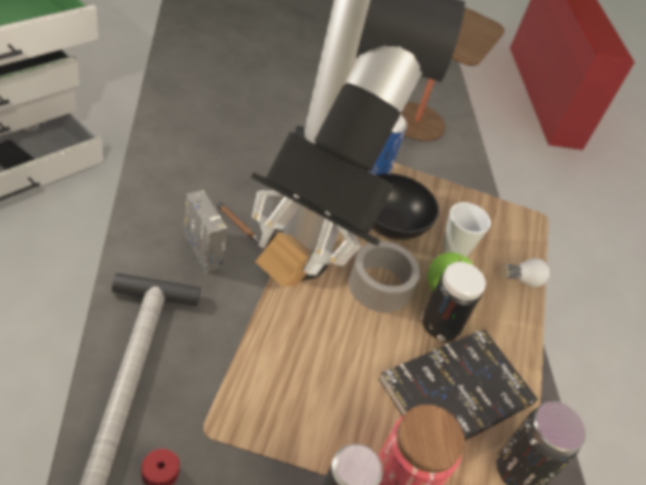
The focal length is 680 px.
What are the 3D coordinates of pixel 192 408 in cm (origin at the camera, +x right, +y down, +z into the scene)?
(-15.7, 20.2, 85.6)

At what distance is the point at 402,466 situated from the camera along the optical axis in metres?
0.734

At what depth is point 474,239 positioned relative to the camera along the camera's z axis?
1.059 meters

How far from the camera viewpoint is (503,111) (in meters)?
2.558

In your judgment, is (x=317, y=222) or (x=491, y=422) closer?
(x=491, y=422)

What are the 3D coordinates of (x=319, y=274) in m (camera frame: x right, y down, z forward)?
(-0.005, 0.047, 1.019)

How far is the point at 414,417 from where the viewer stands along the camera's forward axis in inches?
29.59

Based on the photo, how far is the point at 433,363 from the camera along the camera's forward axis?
93.9cm

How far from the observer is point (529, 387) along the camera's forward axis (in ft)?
3.083

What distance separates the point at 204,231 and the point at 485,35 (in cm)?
61.1

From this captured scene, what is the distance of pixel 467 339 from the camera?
978 mm

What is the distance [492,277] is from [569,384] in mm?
818

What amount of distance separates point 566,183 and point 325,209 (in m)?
1.929

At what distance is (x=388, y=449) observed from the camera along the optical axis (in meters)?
0.758

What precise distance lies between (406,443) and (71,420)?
387mm

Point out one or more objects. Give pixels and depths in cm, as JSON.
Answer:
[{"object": "cube", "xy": [284, 260], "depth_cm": 61.3}, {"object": "cup", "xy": [468, 221], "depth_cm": 110.6}, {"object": "bowl", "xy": [406, 209], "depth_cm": 115.0}, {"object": "hammer", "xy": [124, 386], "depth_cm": 83.4}]
